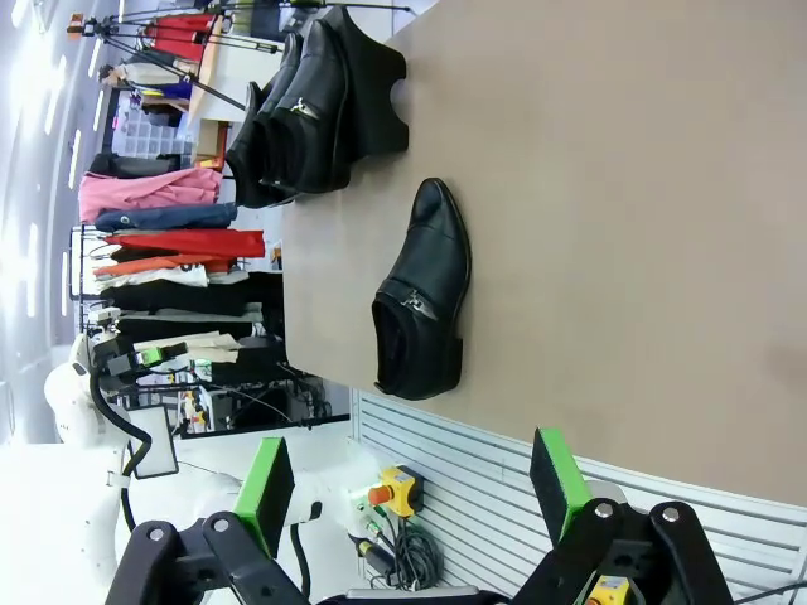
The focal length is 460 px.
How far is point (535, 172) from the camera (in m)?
0.457
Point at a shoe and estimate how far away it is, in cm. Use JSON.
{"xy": [421, 295], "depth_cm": 52.6}
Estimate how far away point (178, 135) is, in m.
5.151
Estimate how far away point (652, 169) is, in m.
0.345
